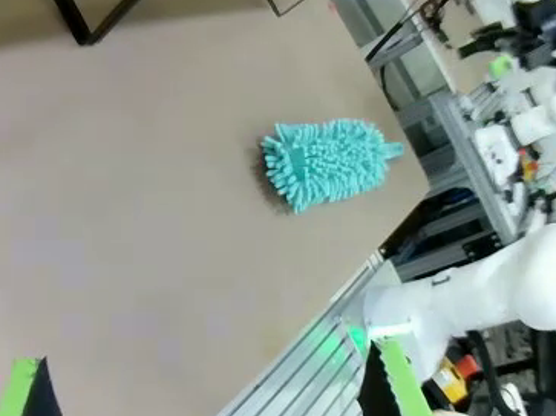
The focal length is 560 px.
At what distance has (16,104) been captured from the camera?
1.528 ft

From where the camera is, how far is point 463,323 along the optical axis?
2.915 ft

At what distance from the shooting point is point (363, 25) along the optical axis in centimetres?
340.7

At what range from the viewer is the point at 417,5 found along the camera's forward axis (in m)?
1.786

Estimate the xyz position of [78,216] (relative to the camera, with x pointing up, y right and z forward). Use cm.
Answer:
(-0.7, -17.9, 48.0)

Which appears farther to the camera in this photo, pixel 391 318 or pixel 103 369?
pixel 391 318

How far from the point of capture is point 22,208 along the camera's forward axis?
0.439m

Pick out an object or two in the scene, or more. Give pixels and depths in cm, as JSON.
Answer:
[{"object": "duster", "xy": [327, 161], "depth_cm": 74.5}]

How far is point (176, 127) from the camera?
2.010 feet

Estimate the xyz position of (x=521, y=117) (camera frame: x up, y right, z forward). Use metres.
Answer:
(0.320, 0.864, 1.822)

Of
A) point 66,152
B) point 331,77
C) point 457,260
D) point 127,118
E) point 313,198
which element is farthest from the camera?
point 457,260

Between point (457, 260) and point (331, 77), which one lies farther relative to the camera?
point (457, 260)

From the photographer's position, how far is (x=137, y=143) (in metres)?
0.561

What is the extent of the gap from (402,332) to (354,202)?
0.862 feet

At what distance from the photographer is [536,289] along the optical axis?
0.765m

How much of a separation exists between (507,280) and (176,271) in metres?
0.551

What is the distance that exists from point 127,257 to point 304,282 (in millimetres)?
256

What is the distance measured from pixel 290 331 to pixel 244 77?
0.343 m
